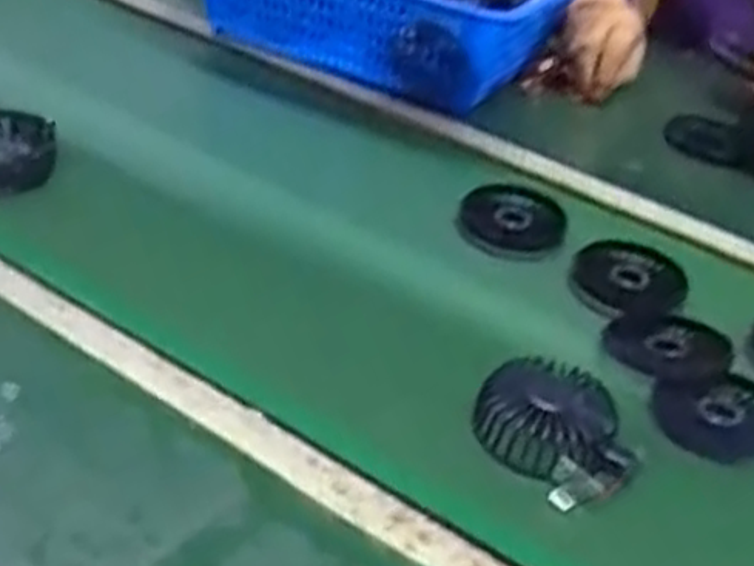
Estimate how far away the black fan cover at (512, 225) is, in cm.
84.0
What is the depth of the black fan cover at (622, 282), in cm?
79.1
